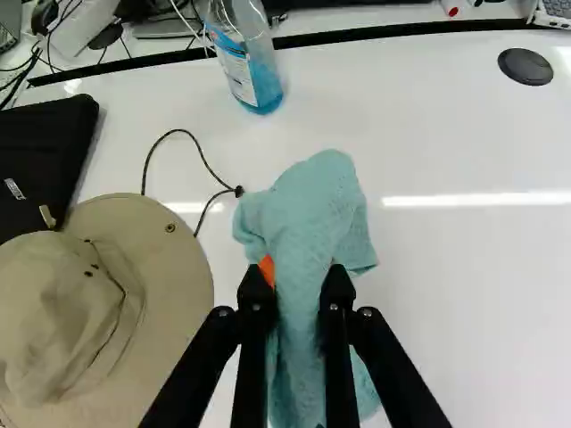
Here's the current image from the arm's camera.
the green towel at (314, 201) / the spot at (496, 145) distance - 34.4 cm
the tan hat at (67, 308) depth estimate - 19.4 cm
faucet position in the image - not in this picture
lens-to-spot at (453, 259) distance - 25.4 cm
